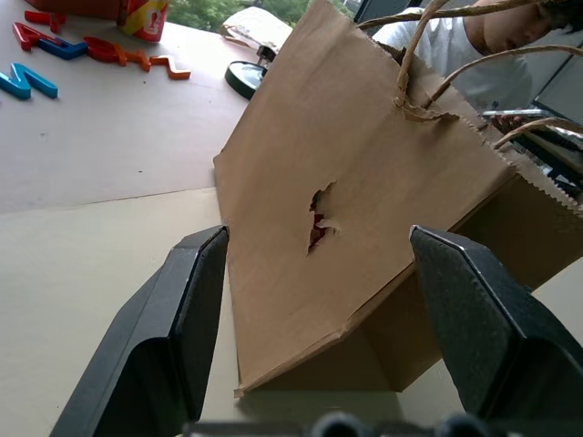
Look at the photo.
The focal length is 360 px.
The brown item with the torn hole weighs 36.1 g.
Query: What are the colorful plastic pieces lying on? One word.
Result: Table
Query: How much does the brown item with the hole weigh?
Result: 36.1 g
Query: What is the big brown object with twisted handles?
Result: It is a brown paper bag.
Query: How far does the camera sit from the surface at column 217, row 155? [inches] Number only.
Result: 12.6
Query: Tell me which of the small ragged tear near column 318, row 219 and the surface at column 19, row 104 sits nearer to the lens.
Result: small ragged tear near column 318, row 219
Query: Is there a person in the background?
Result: Yes, a person is partly visible at the upper right.
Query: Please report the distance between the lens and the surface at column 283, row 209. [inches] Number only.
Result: 8.0
